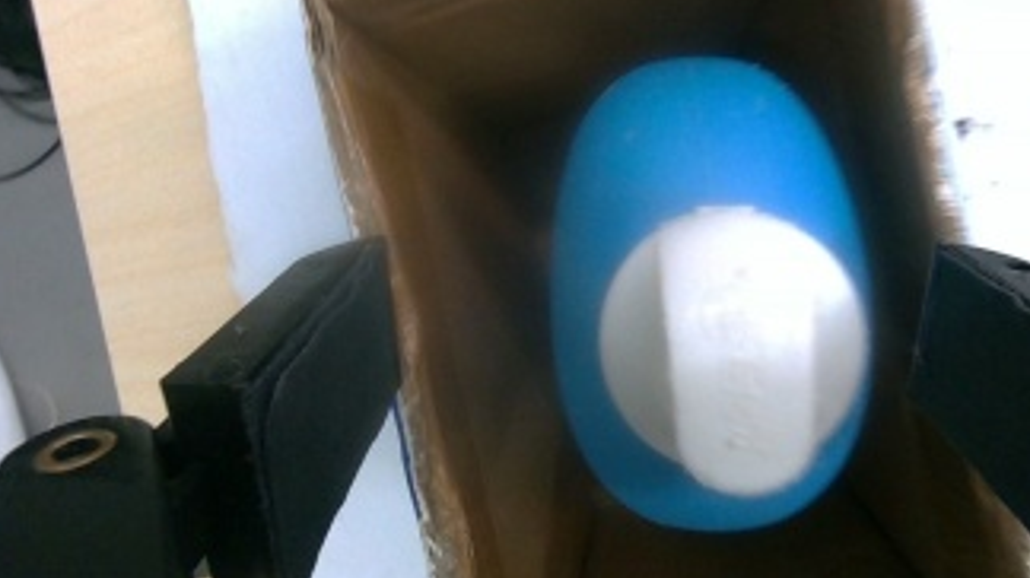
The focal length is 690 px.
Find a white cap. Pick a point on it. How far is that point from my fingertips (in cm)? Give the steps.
Where the fingertips would meet: pixel (647, 300), depth: about 11.4 cm
White cap: pixel (735, 331), depth: about 8.1 cm
Ahead = object depth - fingertip depth = 8.1 - 11.4 = -3.3 cm
Right of the fingertips: about 0.8 cm
Down from the fingertips: about 0.2 cm
Distance = sqrt(ahead^2 + right^2 + down^2) = sqrt((-3.3)^2 + 0.8^2 + 0.2^2) = 3.4 cm
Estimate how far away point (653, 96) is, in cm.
12.0
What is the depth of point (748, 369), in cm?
8.0
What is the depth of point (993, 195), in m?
0.264
